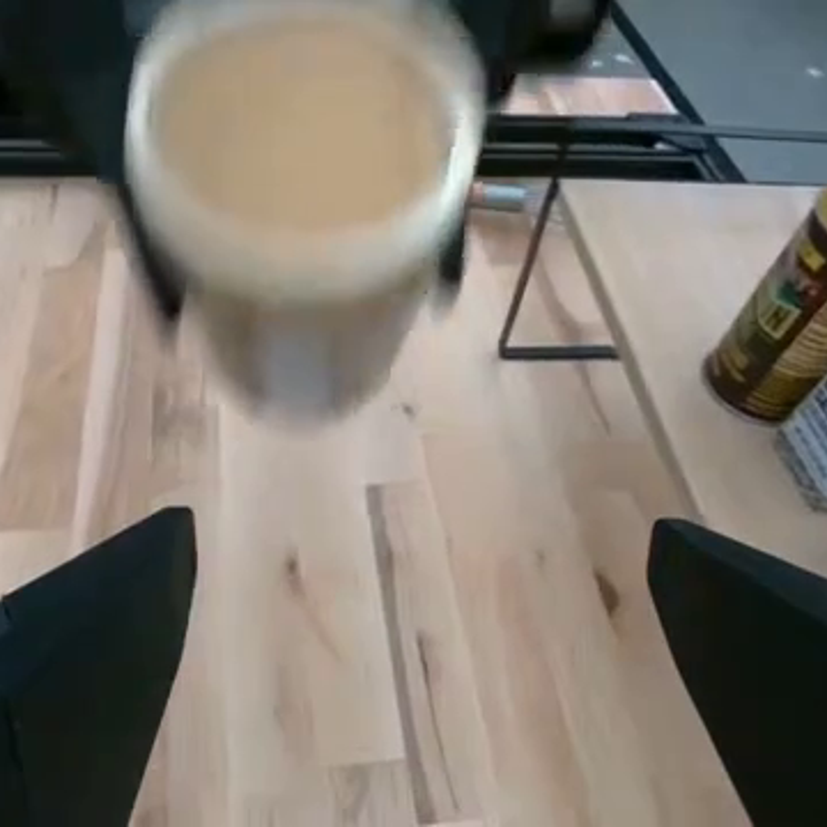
How big is the sideways gap from the hand to the tan-lidded jar near x=304, y=116, and which way?
Answer: Around 19 millimetres left.
Determine the axial distance between the fingertips and the tan-lidded jar near x=304, y=116.
Answer: 40 millimetres along the approach axis.
